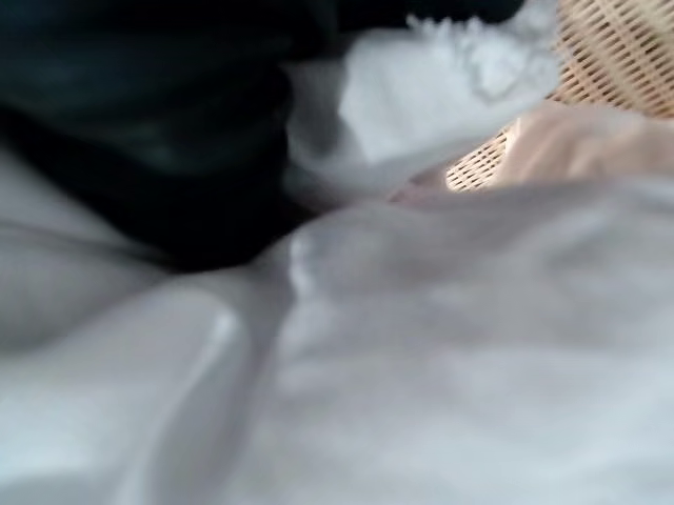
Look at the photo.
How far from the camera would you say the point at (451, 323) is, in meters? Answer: 0.081 meters.
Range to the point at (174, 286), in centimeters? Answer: 6.4 centimeters.
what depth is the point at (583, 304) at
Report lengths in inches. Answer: 3.2 inches.
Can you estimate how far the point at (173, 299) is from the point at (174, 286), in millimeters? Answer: 3 millimeters.
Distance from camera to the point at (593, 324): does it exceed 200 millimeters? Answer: No.
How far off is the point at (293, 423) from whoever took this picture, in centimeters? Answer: 6.6 centimeters.
